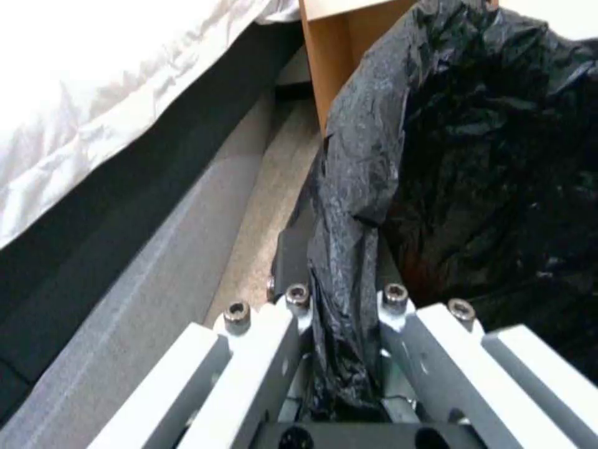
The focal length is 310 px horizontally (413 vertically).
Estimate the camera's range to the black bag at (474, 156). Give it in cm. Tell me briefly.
17.9 centimetres from the camera.
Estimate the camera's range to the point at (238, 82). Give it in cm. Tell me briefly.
64.8 centimetres from the camera.
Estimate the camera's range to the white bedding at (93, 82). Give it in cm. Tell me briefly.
33.2 centimetres from the camera.
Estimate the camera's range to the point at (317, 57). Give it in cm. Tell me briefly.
75.6 centimetres from the camera.
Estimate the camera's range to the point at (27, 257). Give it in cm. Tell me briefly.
31.6 centimetres from the camera.
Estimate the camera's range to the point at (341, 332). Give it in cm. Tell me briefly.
9.0 centimetres from the camera.
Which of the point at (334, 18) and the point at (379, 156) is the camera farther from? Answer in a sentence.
It's the point at (334, 18).
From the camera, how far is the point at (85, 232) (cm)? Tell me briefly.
Around 37.2 centimetres.
